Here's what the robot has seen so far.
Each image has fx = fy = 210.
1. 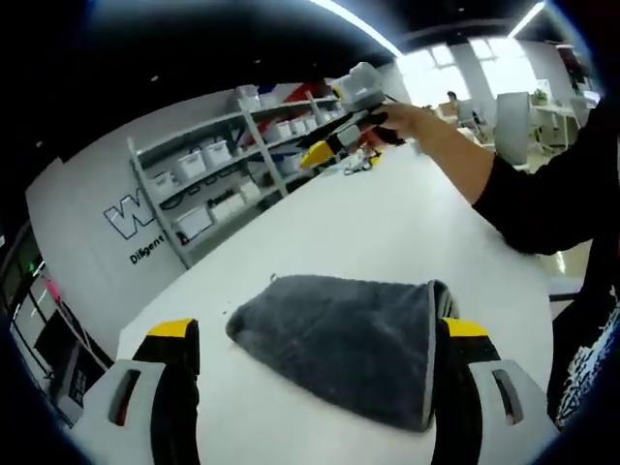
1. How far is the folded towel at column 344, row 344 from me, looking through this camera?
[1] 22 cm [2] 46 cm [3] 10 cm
1
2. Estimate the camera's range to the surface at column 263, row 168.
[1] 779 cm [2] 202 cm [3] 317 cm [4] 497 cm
3
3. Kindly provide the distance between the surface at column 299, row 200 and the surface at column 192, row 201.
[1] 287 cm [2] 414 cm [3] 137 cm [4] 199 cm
4
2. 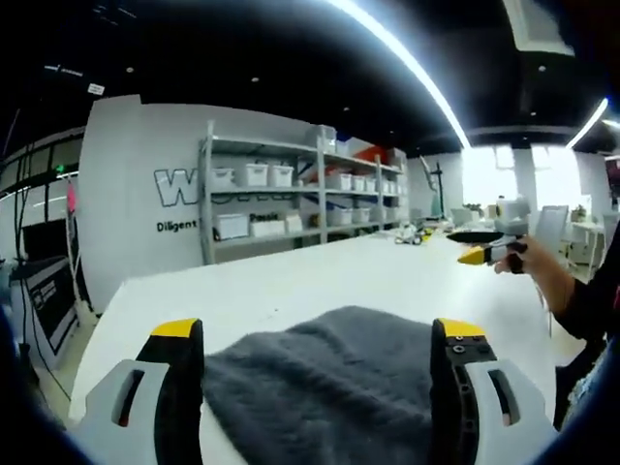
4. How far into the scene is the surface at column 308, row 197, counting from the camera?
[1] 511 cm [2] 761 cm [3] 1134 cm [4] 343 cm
4
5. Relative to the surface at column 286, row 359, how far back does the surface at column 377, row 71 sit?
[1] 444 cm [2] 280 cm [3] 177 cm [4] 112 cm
3
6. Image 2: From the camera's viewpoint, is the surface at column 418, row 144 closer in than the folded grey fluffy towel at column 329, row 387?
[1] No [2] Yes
1
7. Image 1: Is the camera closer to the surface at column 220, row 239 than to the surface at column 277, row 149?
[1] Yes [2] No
1
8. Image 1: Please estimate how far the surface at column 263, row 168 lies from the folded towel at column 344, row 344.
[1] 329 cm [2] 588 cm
1
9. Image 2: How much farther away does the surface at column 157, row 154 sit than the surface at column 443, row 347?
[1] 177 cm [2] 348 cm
1
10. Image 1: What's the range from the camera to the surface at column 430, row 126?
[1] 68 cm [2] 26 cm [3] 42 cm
2
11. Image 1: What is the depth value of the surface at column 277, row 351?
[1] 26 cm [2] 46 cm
1
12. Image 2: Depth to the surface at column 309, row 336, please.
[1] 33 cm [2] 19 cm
1
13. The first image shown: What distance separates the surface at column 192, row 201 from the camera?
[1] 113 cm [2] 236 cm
2
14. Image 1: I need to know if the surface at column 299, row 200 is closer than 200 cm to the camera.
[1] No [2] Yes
2
